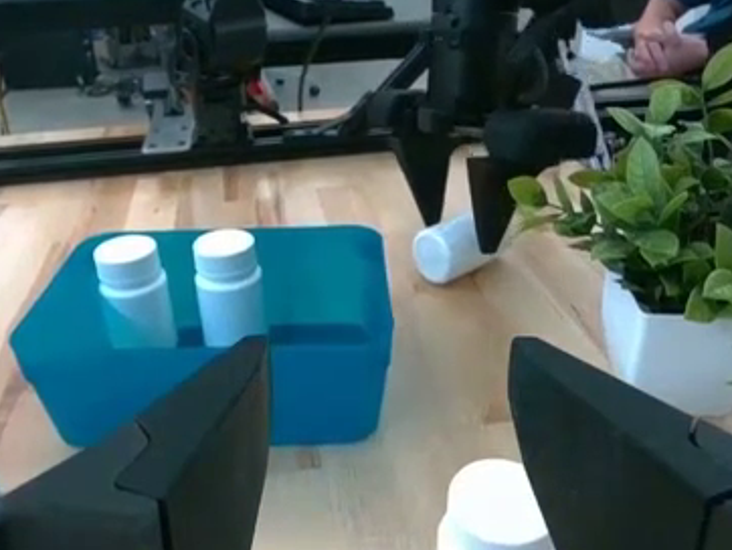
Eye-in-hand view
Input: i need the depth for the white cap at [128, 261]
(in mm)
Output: 366 millimeters
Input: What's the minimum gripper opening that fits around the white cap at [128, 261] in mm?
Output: 35 millimeters
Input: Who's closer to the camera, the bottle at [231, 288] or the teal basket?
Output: the teal basket
